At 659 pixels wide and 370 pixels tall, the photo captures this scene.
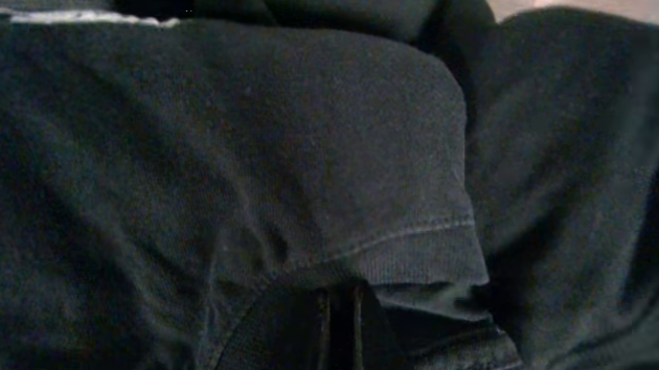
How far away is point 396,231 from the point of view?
8.9 centimetres

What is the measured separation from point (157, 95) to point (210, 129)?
0.060ft

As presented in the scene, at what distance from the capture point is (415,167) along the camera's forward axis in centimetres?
9.1

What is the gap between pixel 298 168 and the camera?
8.9 cm

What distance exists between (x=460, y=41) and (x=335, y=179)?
0.07m

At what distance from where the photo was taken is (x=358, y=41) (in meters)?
0.09

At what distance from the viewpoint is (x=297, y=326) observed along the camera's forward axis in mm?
71

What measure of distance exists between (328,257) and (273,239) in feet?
0.05

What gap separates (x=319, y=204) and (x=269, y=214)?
0.044ft

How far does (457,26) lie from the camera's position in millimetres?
111

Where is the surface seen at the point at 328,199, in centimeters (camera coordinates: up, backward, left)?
(-0.4, -8.9, 0.0)

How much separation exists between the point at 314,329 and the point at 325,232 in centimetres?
2.4

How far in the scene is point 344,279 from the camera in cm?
8.9

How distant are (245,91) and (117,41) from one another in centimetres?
3.9

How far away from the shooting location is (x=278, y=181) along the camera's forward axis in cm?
8.9

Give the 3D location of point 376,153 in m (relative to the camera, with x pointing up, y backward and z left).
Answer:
(0.008, -0.090, -0.012)

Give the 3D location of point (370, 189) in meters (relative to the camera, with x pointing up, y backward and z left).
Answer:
(-0.001, -0.089, -0.011)

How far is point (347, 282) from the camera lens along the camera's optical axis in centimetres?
8.9
